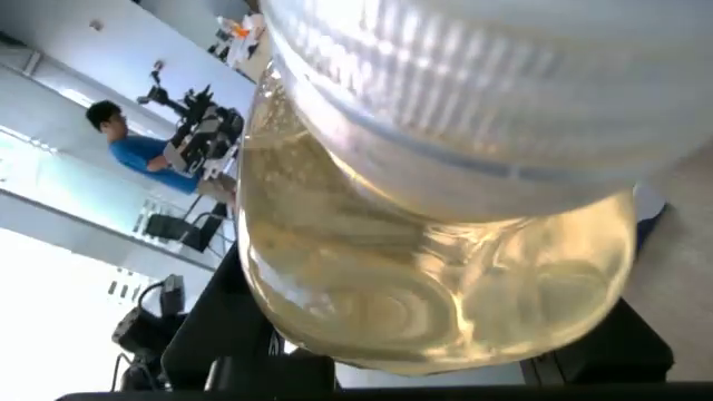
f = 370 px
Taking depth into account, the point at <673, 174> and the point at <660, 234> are 2.8 inches apart.
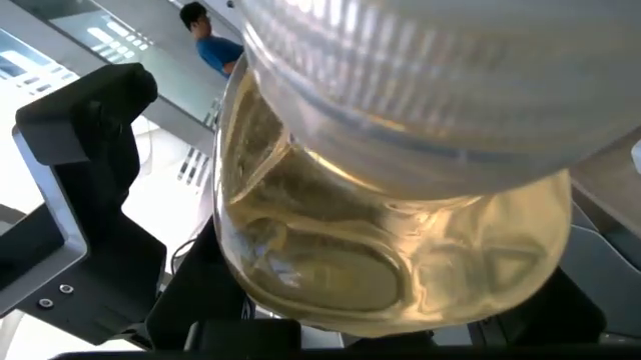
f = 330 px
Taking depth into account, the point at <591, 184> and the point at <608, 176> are 0.9 inches apart.
